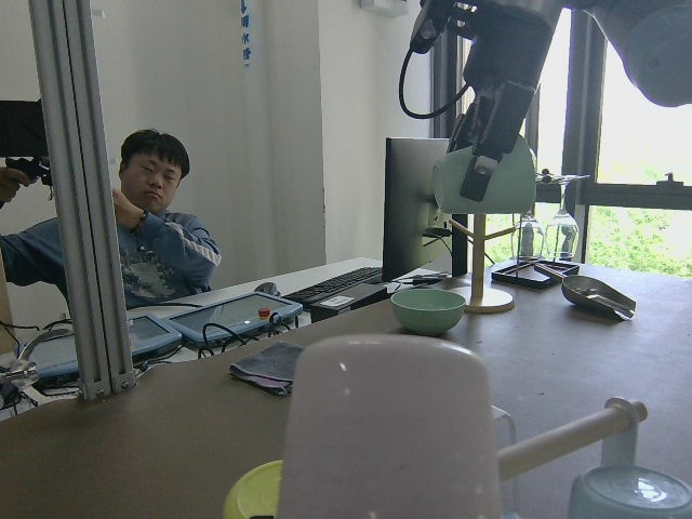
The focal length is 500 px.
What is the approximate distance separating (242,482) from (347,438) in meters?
0.159

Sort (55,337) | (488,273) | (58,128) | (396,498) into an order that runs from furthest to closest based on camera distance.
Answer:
1. (488,273)
2. (55,337)
3. (58,128)
4. (396,498)

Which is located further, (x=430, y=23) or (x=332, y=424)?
(x=430, y=23)

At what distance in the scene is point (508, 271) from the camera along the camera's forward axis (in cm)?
126.4

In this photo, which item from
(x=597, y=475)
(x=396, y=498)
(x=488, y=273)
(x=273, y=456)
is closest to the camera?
(x=396, y=498)

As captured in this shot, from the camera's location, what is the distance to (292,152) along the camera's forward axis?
2.720m

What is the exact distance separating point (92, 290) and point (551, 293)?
2.971 ft

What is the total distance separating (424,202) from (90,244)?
0.815 metres

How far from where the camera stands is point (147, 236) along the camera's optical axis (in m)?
1.370

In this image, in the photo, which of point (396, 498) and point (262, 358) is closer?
point (396, 498)

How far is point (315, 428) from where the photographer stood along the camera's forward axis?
11.8 cm

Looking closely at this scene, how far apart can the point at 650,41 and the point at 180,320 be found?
1096 millimetres

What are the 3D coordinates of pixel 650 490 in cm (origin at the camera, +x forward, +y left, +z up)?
(23.6, -14.3, -10.8)

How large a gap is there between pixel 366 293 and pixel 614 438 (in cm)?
100.8

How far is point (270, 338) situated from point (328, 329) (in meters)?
0.108

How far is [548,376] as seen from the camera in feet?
2.330

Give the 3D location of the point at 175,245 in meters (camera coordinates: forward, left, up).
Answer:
(1.415, 0.480, 0.046)

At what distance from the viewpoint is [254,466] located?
1.719ft

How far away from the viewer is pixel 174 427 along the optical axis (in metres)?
0.599

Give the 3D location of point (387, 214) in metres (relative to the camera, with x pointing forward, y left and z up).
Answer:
(1.105, -0.090, 0.105)

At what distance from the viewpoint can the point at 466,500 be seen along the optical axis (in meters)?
0.105

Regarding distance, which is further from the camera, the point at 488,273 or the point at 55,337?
the point at 488,273

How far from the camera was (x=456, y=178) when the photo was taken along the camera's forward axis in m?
0.439
